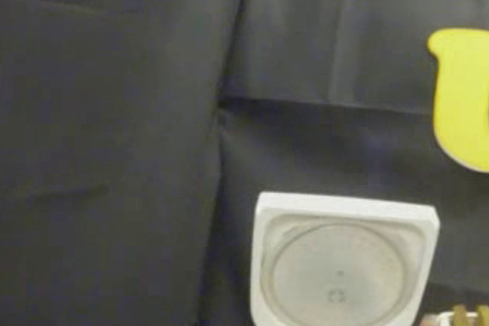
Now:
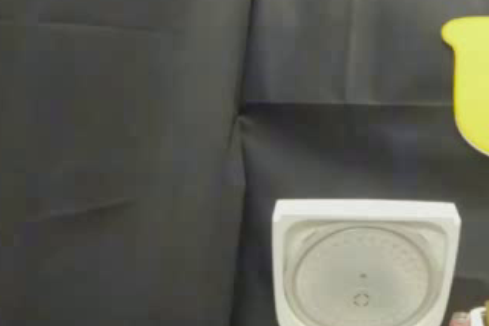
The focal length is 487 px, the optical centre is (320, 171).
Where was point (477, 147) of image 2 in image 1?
[453, 156]
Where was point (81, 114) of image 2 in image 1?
[65, 95]
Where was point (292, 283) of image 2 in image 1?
[269, 277]
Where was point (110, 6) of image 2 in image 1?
out of view
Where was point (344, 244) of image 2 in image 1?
[323, 240]
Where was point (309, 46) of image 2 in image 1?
[295, 45]
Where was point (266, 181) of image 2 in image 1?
[241, 175]
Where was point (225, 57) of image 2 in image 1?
[210, 50]
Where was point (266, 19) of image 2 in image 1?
[254, 15]
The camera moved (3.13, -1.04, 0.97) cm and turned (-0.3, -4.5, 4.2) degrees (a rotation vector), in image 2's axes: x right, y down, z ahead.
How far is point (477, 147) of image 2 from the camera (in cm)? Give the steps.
Same point in image 1: (453, 156)
Lens distortion: too large to triangulate
Depth ~ 100.3 cm
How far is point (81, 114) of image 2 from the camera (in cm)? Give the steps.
Same point in image 1: (65, 95)
Lens distortion: too large to triangulate
Depth ~ 89.6 cm
